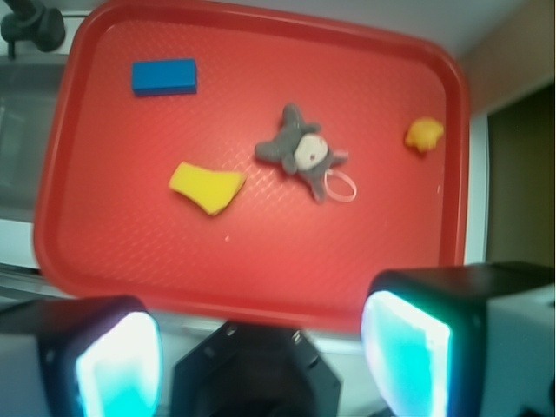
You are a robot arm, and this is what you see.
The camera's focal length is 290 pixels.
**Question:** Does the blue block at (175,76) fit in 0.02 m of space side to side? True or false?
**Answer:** false

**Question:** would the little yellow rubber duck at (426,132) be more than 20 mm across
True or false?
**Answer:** true

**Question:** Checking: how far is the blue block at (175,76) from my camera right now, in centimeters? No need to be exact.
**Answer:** It's roughly 27 cm from the lens.

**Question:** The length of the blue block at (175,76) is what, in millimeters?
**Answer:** My estimate is 63 mm.

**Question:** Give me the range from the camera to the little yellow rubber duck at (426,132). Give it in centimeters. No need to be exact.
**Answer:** It's about 27 cm away.

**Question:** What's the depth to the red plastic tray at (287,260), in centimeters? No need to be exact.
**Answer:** I'd say 28 cm.

